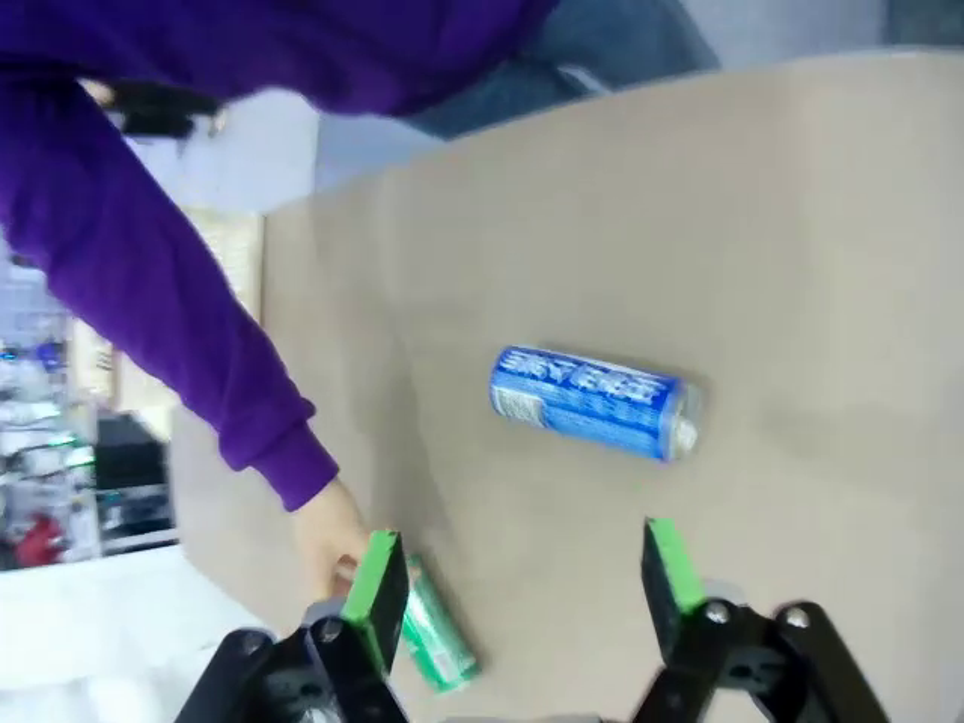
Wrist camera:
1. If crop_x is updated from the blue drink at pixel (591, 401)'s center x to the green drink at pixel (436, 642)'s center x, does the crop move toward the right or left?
Left.
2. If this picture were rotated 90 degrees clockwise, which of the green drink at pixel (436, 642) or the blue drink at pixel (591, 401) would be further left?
The green drink.
